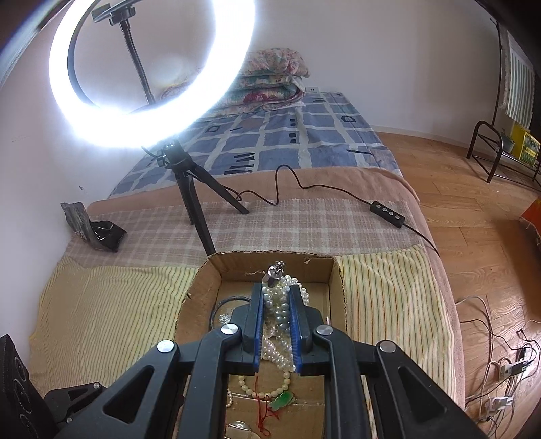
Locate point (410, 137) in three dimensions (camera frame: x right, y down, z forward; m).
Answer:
(1.076, -0.765, 1.218)

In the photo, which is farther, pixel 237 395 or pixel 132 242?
pixel 132 242

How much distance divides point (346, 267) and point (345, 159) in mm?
340

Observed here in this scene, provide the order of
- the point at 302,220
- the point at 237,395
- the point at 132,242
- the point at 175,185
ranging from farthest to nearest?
the point at 175,185
the point at 132,242
the point at 302,220
the point at 237,395

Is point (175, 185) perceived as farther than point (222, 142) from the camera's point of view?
No

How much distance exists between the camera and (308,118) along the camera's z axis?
2.443ft

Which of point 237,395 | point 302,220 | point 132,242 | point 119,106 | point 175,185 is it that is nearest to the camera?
point 237,395

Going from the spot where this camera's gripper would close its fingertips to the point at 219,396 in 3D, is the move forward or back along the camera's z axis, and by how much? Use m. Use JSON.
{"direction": "back", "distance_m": 0.083}

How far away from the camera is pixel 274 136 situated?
2.150 ft

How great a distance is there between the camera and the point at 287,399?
0.177 m

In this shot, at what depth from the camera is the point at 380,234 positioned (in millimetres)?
315

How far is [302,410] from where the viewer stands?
16.9 cm

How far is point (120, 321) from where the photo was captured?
0.881ft

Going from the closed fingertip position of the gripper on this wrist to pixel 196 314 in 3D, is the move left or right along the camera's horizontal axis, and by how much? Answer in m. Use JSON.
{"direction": "left", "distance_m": 0.094}

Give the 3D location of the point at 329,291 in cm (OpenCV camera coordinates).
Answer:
(7.4, 7.3, 25.8)

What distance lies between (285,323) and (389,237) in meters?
0.270

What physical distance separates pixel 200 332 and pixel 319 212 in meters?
0.276

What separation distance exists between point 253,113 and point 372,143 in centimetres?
59.5

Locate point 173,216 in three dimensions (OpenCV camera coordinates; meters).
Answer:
(-0.218, -0.042, 0.424)

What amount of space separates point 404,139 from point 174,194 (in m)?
1.545

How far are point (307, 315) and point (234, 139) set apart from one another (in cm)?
72.5

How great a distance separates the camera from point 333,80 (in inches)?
42.00

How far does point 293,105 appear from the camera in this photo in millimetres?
875

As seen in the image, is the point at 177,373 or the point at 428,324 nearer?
the point at 177,373

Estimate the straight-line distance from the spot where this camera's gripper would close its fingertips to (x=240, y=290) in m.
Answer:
0.162

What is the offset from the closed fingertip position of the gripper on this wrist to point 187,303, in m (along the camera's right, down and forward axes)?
(-0.101, 0.043, 0.093)

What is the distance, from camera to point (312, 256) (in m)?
0.236
